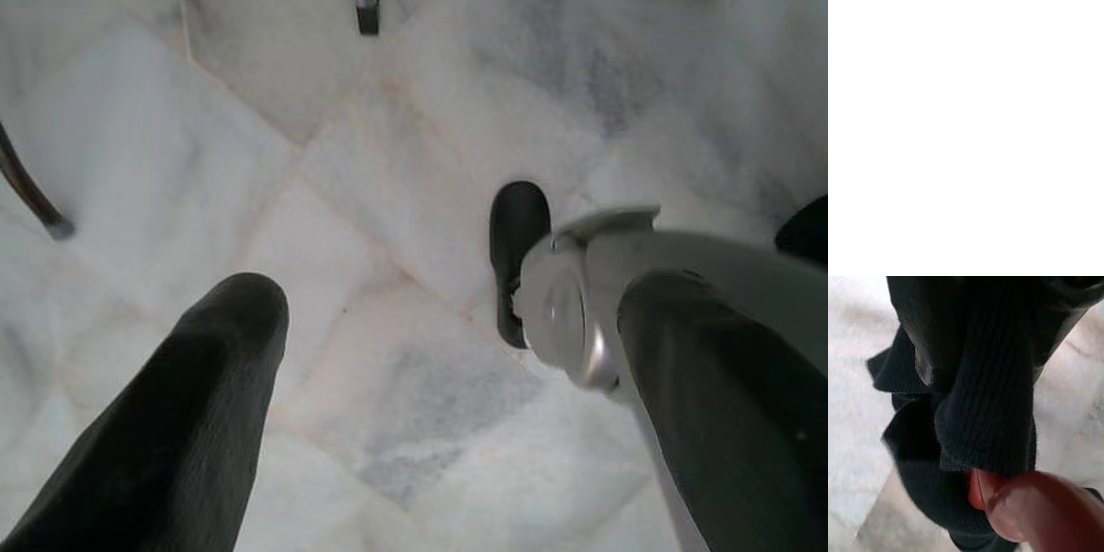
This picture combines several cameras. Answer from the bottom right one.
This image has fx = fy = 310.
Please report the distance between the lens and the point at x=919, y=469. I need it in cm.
about 11.6 centimetres
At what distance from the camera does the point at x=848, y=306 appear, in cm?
about 59.2 centimetres
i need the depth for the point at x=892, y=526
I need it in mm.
about 619 millimetres
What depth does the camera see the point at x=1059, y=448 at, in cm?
about 59.7 centimetres
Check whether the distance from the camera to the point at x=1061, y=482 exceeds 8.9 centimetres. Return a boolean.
false
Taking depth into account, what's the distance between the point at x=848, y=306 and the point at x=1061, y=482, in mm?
about 626 millimetres
